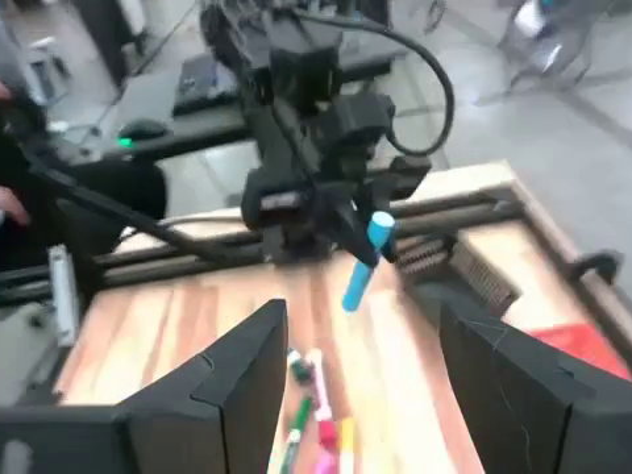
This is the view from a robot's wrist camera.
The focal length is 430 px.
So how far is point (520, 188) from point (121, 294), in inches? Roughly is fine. Looks like 27 inches.
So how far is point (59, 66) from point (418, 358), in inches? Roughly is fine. Looks like 170 inches.
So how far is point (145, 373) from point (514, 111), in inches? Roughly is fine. Looks like 112 inches.
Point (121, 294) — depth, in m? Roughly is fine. The depth is 0.71 meters.
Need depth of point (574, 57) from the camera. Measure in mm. 2924 millimeters.
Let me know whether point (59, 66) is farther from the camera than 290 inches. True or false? False.
